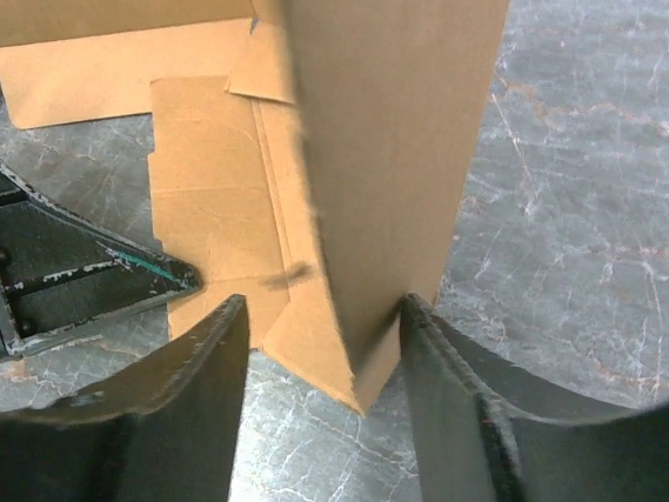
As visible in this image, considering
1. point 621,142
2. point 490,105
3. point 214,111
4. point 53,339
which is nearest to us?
point 53,339

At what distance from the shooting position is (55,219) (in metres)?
0.21

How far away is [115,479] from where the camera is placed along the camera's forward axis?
57 millimetres

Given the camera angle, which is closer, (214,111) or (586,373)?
(586,373)

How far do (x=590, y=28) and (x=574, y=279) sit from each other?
0.17 metres

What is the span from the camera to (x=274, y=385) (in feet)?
0.75

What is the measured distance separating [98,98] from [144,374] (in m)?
0.29

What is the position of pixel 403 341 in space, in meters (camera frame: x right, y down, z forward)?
(0.019, 0.025, 0.142)

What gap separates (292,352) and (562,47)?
0.782ft

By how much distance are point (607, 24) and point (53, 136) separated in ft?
1.16

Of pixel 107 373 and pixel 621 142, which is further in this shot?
pixel 621 142

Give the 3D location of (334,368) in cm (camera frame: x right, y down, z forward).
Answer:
(0.0, 5.1, 22.1)

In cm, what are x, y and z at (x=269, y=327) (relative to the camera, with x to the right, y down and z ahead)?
(-3.0, 3.6, 24.0)

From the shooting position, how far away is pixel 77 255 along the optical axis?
0.699ft

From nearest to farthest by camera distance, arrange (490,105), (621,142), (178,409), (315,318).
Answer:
(178,409), (315,318), (621,142), (490,105)

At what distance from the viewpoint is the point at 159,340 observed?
0.809ft

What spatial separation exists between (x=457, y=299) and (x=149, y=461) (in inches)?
7.40

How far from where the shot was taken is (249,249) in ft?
0.85

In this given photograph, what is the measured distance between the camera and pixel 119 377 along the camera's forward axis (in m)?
0.09

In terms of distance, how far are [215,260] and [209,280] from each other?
1.1 centimetres

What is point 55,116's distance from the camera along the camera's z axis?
327 millimetres

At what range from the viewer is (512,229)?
250 millimetres

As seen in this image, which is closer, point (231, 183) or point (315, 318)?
point (315, 318)
